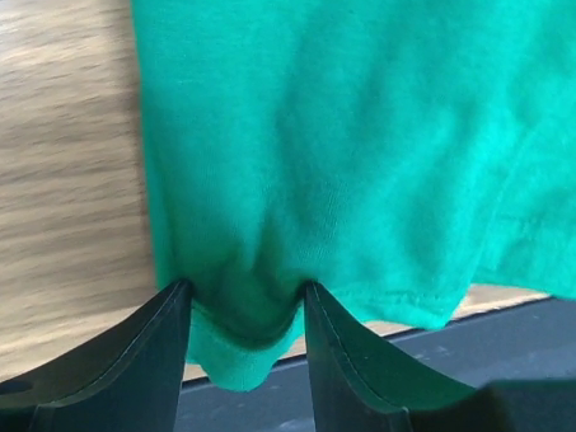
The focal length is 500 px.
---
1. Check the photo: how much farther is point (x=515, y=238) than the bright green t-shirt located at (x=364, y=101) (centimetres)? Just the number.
5.2
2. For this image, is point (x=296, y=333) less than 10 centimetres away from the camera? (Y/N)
N
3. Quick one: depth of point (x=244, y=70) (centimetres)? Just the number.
12.0
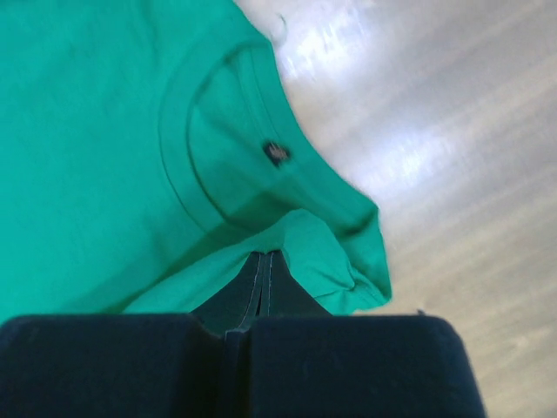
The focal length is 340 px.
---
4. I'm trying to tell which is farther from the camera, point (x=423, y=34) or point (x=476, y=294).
point (x=476, y=294)
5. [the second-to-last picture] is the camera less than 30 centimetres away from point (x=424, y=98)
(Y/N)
Y
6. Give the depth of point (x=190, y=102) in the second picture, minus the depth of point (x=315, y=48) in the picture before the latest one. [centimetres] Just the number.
9.8
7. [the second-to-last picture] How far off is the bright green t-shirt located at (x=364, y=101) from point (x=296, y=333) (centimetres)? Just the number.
8.3
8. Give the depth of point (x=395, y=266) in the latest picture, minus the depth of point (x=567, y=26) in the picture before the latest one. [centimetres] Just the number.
12.1
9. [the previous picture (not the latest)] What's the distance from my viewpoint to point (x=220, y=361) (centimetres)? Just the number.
16.5
